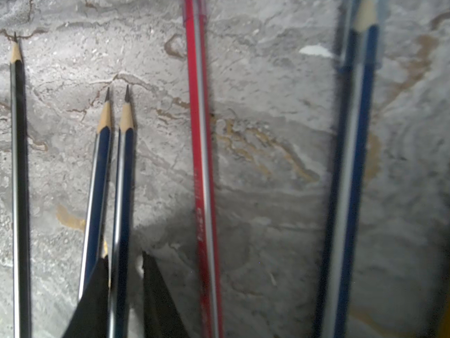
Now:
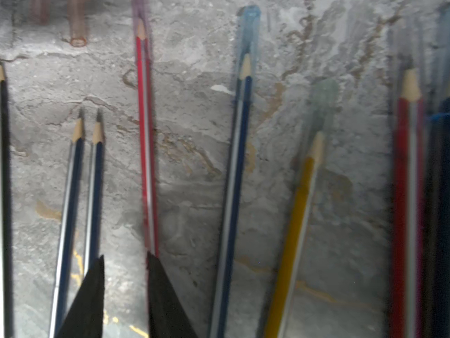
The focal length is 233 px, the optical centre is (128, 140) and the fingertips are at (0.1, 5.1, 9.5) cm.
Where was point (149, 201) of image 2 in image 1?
[205, 213]
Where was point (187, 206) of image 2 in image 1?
[264, 224]
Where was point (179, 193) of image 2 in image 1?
[250, 205]
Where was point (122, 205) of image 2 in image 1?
[165, 218]
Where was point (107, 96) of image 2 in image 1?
[144, 71]
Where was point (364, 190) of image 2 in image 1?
out of view
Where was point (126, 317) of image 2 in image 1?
out of view
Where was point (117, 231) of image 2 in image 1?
[159, 251]
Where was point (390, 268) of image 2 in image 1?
out of view
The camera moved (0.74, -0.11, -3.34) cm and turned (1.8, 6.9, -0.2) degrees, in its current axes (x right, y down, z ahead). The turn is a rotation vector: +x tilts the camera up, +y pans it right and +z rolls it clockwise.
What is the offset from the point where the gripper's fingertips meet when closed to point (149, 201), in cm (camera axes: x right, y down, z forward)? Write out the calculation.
Same point in image 1: (205, 213)
Lens distortion: small
With the camera's turn undone = (205, 213) rotated by (-1.8, -6.9, 0.2) degrees = (175, 219)
Parallax in x = 175 - 149 = 26 px
Pixels from centre = 175 - 128 = 47 px
Depth = (focal length · move right - pixels from centre · move ahead) / parallax = (233 · 0.74 - 47 · (-3.34)) / 26 = (172.42 - (-156.98)) / 26 = 329.4 / 26 = 12.7 cm
Right of the camera ≈ 1.1 cm
Down from the camera ≈ 3.1 cm
From the fingertips = (right, down, depth) - fingertips = (1.1, 3.1, 12.7) - (0.1, 5.1, 9.5) = (1.0, -2.0, 3.2) cm
Between the fingers? no
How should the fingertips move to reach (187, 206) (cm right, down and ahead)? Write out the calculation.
Same point in image 1: (264, 224)
Lens distortion: small
With the camera's turn undone = (264, 224) rotated by (-1.8, -6.9, 0.2) degrees = (230, 227)
Parallax in x = 230 - 187 = 43 px
Pixels from centre = 230 - 128 = 102 px
Depth = (focal length · move right - pixels from centre · move ahead) / parallax = (233 · 0.74 - 102 · (-3.34)) / 43 = (172.42 - (-340.68)) / 43 = 513.1 / 43 = 11.9 cm
Right of the camera ≈ 3.0 cm
Down from the camera ≈ 3.2 cm
From the fingertips = (right, down, depth) - fingertips = (3.0, 3.2, 11.9) - (0.1, 5.1, 9.5) = (2.9, -1.9, 2.4) cm
Between the fingers? no
